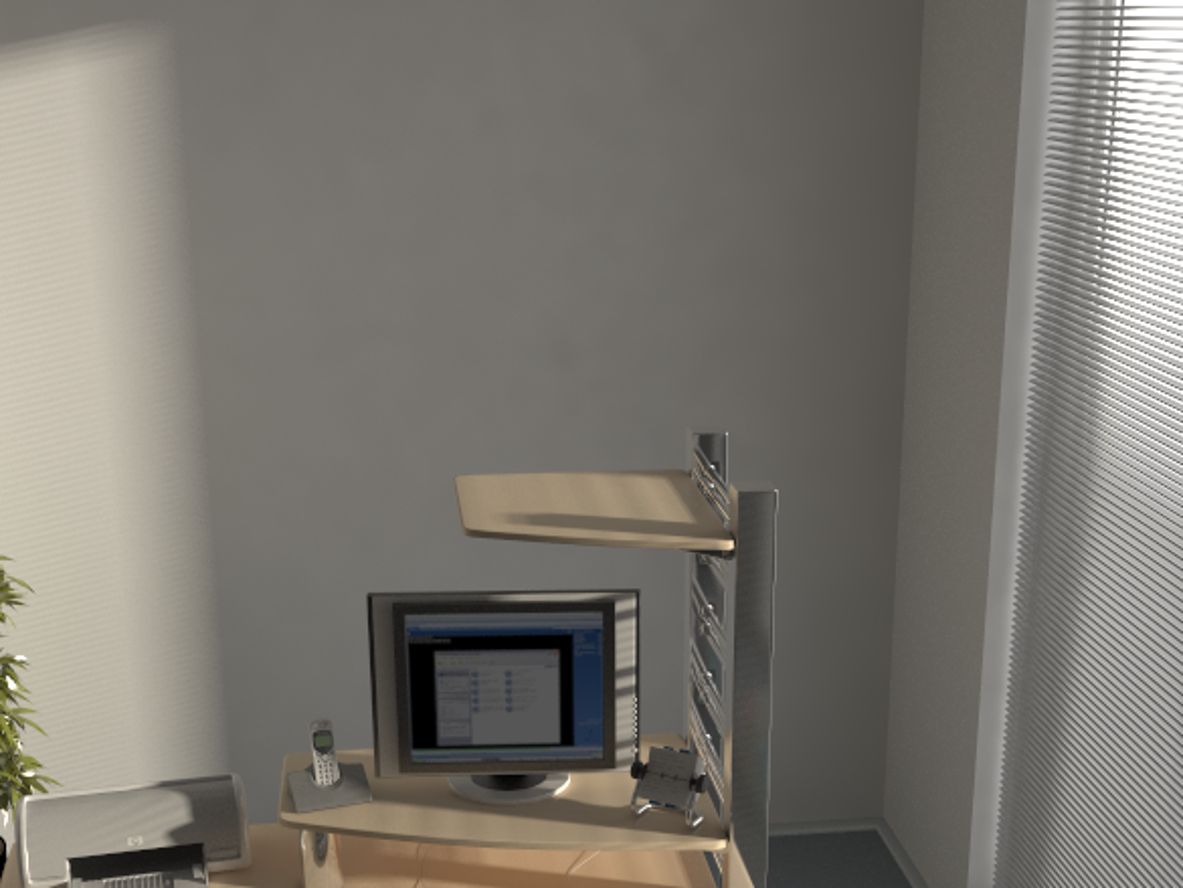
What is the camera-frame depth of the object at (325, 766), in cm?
351.5
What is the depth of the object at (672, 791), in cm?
343.9
